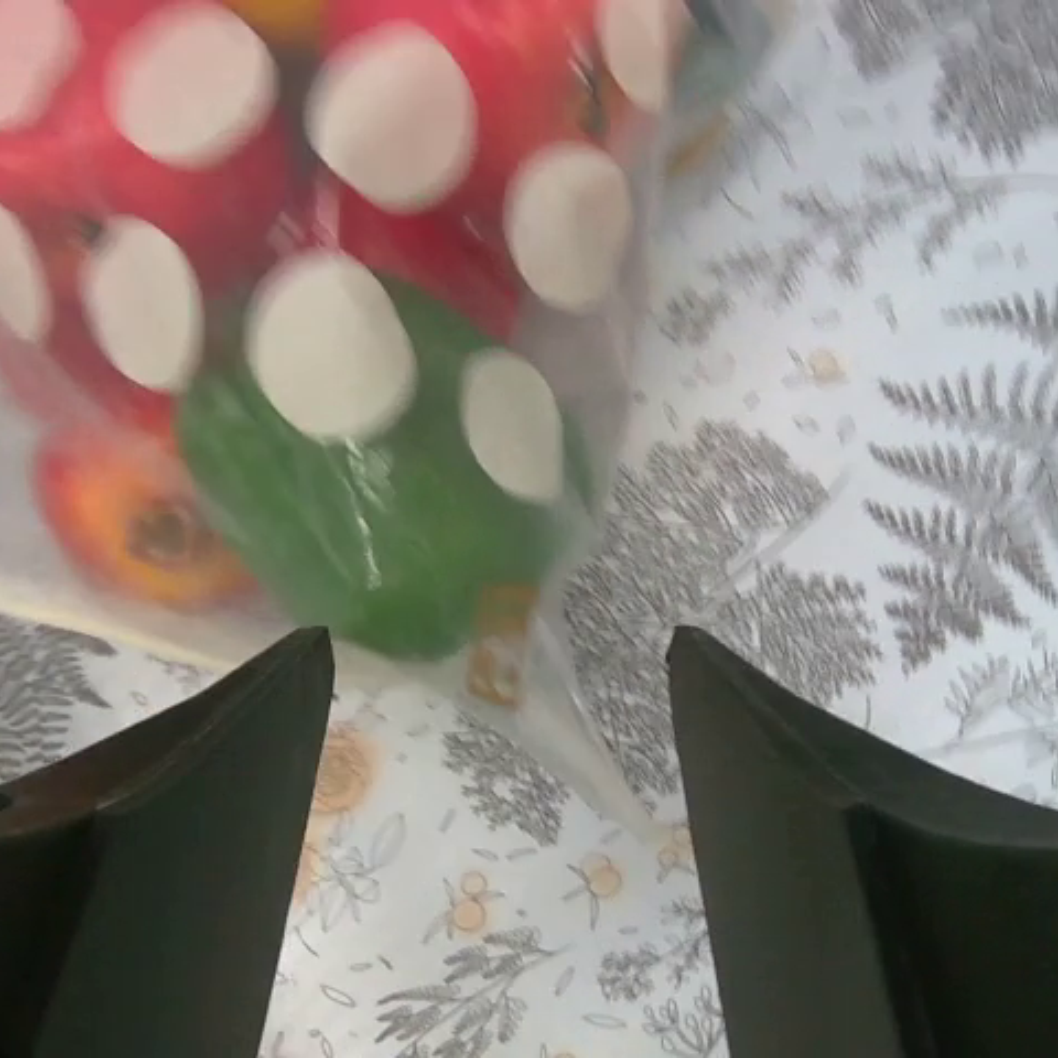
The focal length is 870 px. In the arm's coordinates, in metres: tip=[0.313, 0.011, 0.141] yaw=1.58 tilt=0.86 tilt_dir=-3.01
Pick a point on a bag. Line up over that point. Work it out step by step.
Bag: at (232, 307)
Spot straight below the gripper: (560, 587)
Offset right in the image ≈ -0.047 m
Offset up in the image ≈ 0.060 m
Image right, in the arm's axes = (cos(yaw), sin(yaw)) = (cos(1.58), sin(1.58)) = (-0.009, 1.000)
Image up, in the arm's axes = (-sin(yaw), cos(yaw)) = (-1.000, -0.009)
Move = offset right × image right + offset up × image up = -0.047 × (-0.009, 1.000) + 0.060 × (-1.000, -0.009) = (-0.060, -0.048) m
Goal = tip + move = (0.313, 0.011) + (-0.060, -0.048) = (0.253, -0.037) m
Distance to move = √((-0.060)² + (-0.048)²) = 0.077 m
Lined up before the move (within 0.02 m)? 0.077 ≥ 0.02, so no
